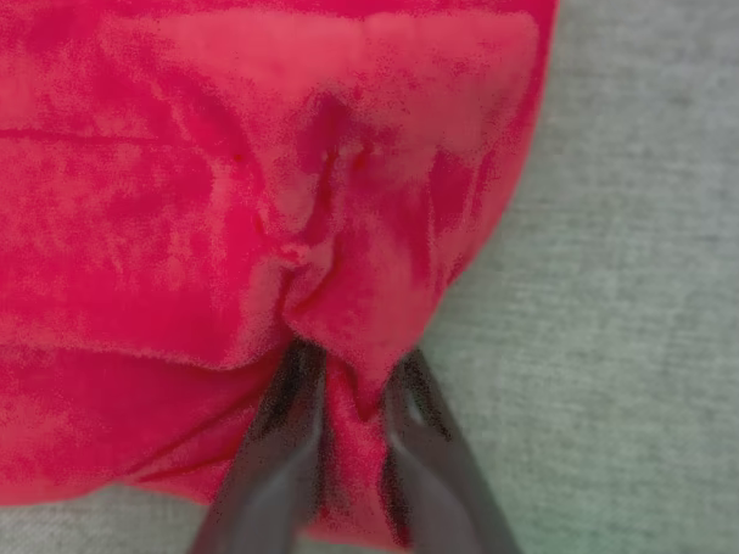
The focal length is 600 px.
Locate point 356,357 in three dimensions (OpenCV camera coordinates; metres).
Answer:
(-0.002, 0.011, 0.082)

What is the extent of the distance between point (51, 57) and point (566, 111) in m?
0.07

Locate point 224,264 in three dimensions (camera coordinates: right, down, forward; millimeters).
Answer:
(-20, -2, 83)

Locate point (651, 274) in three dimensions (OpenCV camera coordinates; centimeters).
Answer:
(4.2, 0.0, 9.0)

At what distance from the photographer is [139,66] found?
0.08m

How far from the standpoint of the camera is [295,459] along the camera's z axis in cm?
7.1

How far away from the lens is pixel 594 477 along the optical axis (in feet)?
0.30

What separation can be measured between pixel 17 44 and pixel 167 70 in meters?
0.02

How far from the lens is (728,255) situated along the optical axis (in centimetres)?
9.1

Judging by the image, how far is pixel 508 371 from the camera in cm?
8.9

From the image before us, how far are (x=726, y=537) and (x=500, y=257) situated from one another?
0.192 ft

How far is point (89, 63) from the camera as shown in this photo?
81mm

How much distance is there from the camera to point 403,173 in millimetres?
81

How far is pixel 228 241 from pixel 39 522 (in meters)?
0.05

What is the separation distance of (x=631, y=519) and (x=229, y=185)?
79 millimetres

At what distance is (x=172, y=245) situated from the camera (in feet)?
0.27

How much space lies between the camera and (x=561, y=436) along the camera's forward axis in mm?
90

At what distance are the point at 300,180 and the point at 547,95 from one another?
0.04 m
